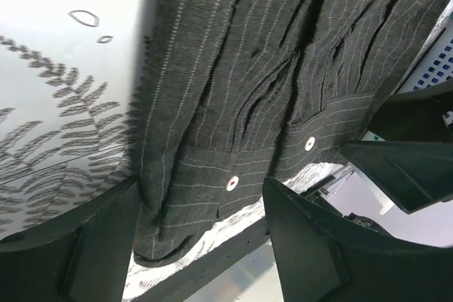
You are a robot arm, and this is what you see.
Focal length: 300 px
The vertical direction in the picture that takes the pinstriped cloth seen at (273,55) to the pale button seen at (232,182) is down.
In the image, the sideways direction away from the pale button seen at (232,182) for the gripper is left.
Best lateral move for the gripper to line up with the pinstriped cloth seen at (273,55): right.
